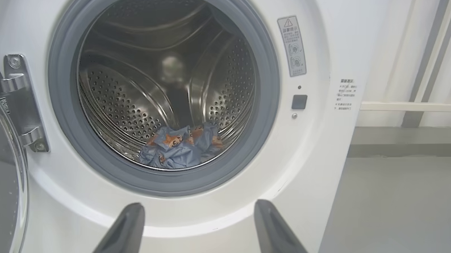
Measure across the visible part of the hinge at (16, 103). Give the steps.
Real span ≈ 11.0 cm
Edges: (4, 58), (28, 146)
Span in the image = √((28 − 4)² + (146 − 58)²) = 91 px
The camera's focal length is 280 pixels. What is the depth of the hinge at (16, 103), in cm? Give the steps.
Distance from the camera = focal length × real span / span in the image = 280 × 11.0 / 91 = 33.8 cm
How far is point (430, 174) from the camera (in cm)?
110.0
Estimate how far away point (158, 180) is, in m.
0.471
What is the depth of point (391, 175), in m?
1.106
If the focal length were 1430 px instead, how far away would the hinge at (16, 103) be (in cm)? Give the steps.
Distance from the camera = focal length × real span / span in the image = 1430 × 11.0 / 91 = 172.9 cm
